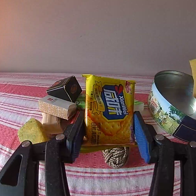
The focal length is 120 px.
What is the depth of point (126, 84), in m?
0.11
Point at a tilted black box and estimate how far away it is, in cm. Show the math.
Pixel: (64, 88)
Edge pixels: (61, 99), (68, 76)
Span in the image = √((68 - 61)² + (99 - 76)²) = 24 px
Physical span ≈ 5.2 cm
Depth = focal length × physical span / span in the image = 120 × 5.2 / 24 = 26.0 cm
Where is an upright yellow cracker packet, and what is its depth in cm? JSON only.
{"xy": [110, 109], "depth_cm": 10.1}
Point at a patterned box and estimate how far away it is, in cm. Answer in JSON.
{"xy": [56, 107], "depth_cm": 21.4}
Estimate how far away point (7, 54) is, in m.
0.36
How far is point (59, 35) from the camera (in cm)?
35.9
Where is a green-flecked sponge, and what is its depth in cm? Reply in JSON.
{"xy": [31, 132], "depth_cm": 16.1}
